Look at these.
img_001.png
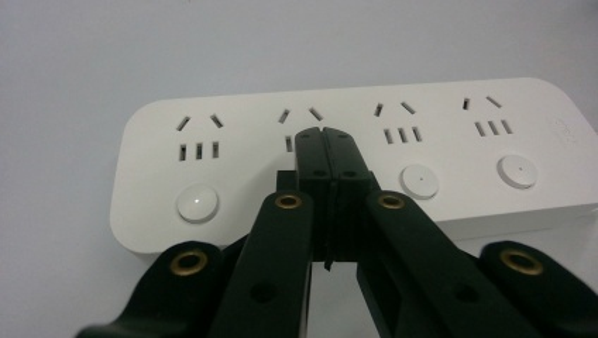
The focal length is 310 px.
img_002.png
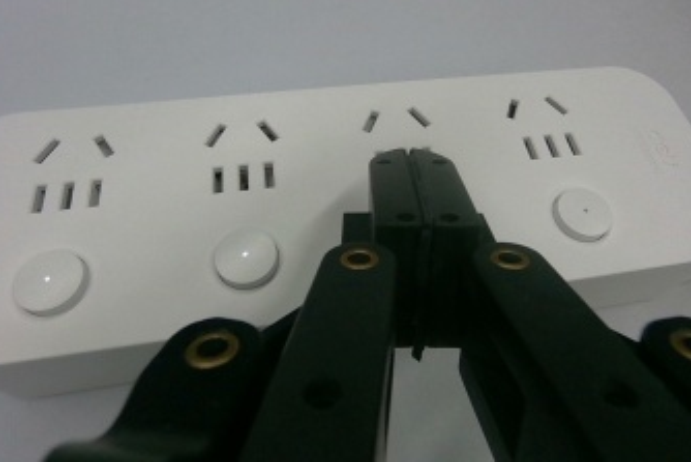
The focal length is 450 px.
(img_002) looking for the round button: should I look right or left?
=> left
